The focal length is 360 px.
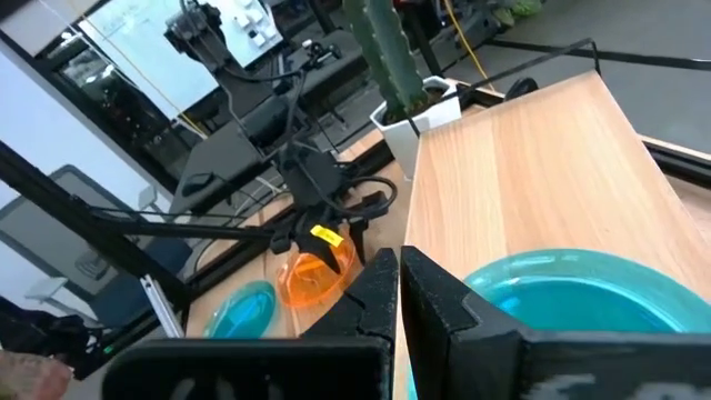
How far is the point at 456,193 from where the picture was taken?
1.118 ft

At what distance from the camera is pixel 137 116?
10.754ft

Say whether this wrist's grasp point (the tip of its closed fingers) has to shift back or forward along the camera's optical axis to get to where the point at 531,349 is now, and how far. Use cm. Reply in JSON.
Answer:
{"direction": "back", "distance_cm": 7.3}

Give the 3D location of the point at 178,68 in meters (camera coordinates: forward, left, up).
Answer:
(3.140, 1.623, 1.162)

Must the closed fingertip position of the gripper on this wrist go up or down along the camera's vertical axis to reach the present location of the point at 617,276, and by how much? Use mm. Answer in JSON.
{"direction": "down", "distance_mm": 25}

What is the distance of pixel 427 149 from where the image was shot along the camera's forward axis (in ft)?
1.379

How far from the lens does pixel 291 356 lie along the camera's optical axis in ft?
0.113

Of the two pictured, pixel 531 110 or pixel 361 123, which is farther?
pixel 361 123

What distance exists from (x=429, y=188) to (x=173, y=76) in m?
3.473

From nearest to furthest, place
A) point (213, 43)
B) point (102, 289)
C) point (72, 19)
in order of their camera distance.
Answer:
1. point (213, 43)
2. point (102, 289)
3. point (72, 19)

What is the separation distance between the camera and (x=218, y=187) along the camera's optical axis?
3.455 ft

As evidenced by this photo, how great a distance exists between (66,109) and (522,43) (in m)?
3.818

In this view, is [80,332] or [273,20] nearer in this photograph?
[80,332]

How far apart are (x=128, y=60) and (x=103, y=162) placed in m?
0.922

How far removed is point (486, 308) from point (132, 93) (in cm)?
386.6

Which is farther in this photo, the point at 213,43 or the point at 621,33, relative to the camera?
the point at 621,33

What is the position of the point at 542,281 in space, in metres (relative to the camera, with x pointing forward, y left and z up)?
(0.226, -0.114, -0.051)

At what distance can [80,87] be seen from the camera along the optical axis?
3.111 m

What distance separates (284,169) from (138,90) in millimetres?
3473

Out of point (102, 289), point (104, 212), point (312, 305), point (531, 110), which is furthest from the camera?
point (102, 289)

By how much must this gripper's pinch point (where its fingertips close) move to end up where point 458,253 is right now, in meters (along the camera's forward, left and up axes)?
(0.180, -0.067, -0.025)

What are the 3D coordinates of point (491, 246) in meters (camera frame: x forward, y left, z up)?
(0.277, -0.099, -0.035)

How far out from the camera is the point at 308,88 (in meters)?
1.002

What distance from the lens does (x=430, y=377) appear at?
0.071 meters

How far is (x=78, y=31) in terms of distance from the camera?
2917 mm

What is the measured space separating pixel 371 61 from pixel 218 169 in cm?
79.8

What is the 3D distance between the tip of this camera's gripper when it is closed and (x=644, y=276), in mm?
170
